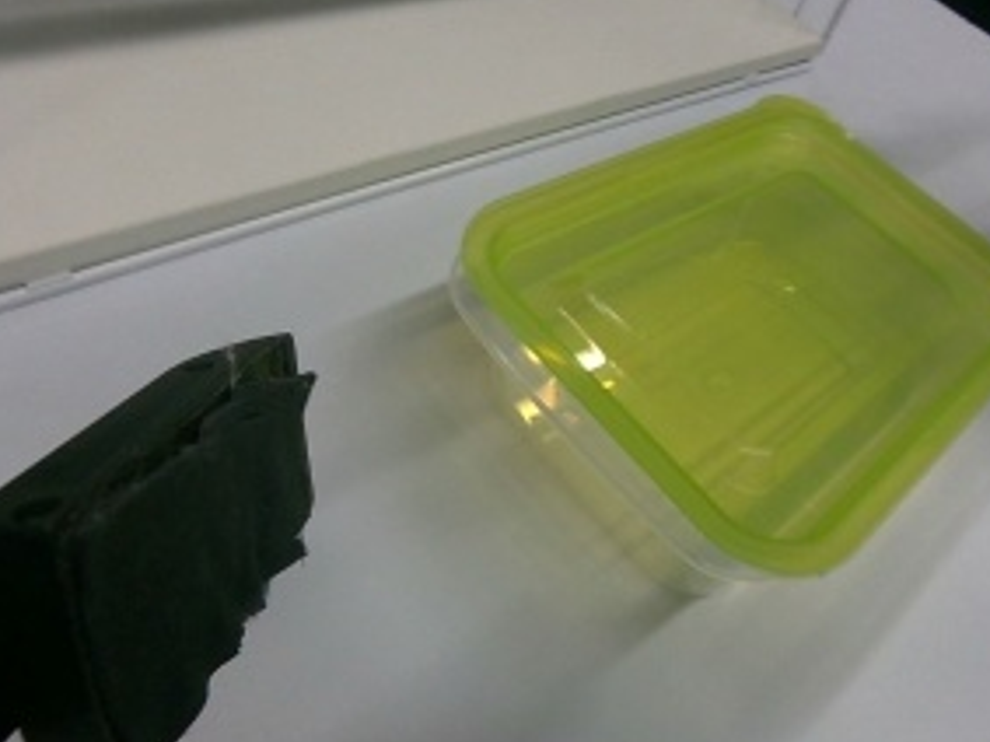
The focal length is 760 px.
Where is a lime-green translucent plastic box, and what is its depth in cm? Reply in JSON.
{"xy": [753, 327], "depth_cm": 25.4}
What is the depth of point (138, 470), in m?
0.062
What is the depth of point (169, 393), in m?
0.072
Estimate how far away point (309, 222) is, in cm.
22.9
